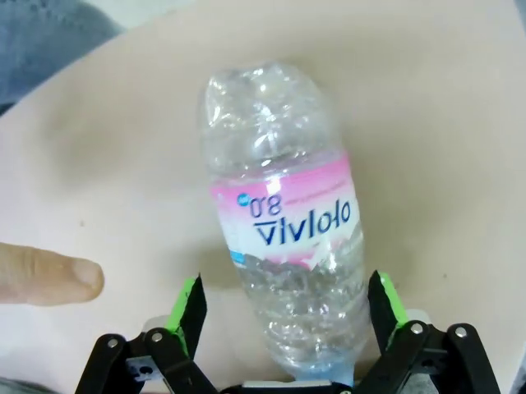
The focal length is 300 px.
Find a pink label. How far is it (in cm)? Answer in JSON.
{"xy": [294, 217], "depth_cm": 10.3}
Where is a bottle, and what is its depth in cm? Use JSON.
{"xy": [283, 196], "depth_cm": 10.1}
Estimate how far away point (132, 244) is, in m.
0.164
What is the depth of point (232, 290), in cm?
16.6
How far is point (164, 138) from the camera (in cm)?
14.6
